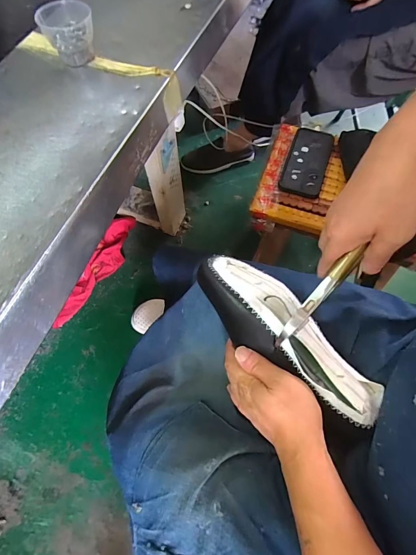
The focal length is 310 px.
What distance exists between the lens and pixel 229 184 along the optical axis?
121.2cm

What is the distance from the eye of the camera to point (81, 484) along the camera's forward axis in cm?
84.7

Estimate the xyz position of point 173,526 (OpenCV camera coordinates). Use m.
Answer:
(-0.038, 0.273, 0.365)

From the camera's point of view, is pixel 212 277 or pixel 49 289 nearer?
pixel 49 289

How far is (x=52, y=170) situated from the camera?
327 millimetres

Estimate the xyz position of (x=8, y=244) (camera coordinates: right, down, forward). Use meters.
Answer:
(-0.194, -0.033, 0.301)

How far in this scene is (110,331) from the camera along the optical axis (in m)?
0.976

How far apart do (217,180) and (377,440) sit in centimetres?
105.0

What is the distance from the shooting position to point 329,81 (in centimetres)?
78.5

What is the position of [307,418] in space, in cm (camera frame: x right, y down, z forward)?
(9.6, 13.4, 31.4)

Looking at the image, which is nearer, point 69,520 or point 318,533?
point 318,533

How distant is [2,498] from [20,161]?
90.8cm

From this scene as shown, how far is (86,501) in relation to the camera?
2.733ft

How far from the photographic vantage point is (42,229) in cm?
30.5

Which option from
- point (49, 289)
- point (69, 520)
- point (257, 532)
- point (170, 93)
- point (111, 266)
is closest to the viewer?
point (49, 289)

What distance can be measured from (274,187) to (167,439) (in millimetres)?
468

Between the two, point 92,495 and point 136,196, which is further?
point 136,196

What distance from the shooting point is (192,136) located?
4.318ft

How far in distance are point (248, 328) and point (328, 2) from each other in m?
0.813

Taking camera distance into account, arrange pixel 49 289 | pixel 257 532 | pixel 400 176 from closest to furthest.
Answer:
pixel 400 176 < pixel 49 289 < pixel 257 532

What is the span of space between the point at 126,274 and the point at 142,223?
0.605ft

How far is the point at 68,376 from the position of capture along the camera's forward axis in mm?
939

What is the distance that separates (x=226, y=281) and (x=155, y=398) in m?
0.211
